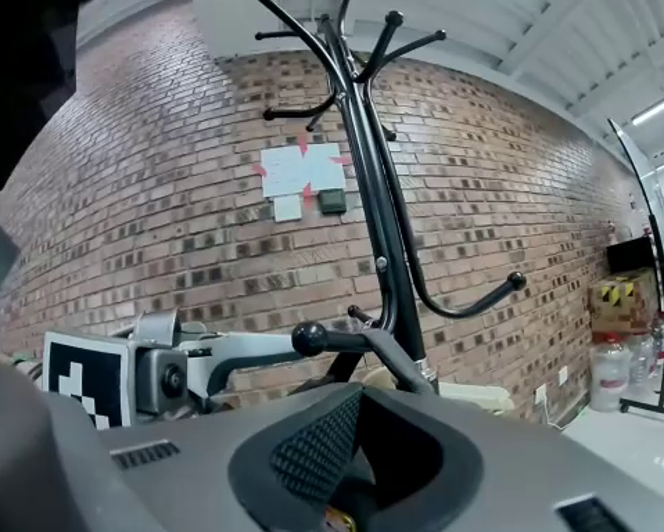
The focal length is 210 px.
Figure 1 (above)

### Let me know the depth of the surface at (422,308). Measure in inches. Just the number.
25.5

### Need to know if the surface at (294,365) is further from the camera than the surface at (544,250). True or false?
false

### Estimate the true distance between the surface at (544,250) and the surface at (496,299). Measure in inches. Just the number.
42.6

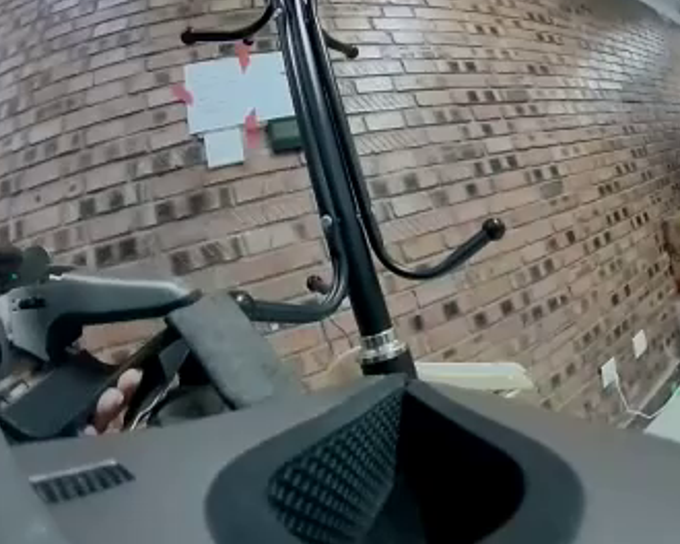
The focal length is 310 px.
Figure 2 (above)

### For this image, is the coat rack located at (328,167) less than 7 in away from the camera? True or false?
false

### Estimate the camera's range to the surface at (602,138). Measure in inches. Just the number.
35.7

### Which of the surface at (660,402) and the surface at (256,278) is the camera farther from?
surface at (660,402)

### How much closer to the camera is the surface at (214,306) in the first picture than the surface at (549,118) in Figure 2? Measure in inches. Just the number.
9.4

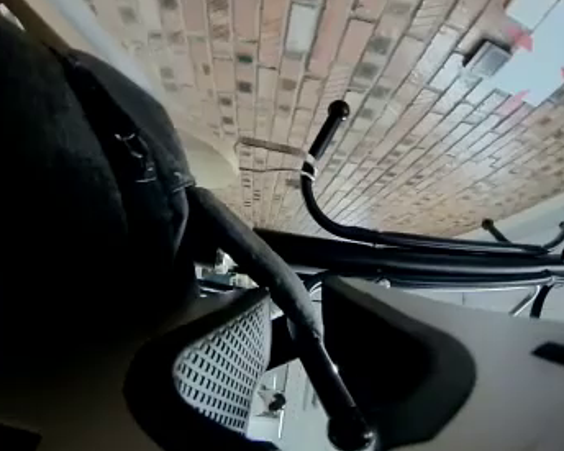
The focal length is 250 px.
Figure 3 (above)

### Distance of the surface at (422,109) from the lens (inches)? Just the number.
21.3

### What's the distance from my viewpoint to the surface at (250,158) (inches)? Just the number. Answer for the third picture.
38.4

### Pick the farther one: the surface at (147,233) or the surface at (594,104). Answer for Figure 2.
surface at (594,104)

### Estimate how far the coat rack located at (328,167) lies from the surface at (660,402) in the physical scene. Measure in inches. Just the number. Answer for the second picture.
67.2

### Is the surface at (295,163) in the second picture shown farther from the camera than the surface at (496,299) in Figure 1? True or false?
true

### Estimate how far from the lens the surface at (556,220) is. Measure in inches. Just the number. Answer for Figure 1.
31.3

